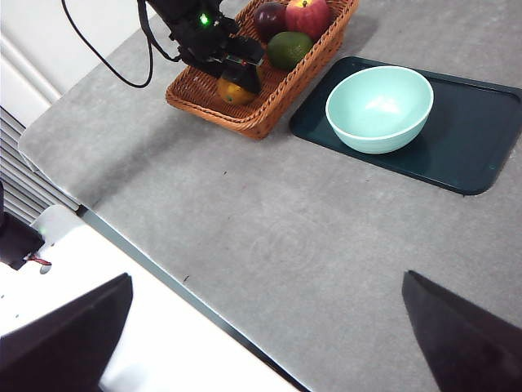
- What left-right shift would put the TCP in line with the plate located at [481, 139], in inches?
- 9.7 inches to the right
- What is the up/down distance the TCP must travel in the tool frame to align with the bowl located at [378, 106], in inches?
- 0.2 inches up
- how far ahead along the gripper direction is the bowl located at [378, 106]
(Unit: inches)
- 15.4 inches
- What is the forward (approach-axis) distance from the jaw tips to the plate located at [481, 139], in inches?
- 12.5 inches
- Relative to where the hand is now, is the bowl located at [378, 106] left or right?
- right
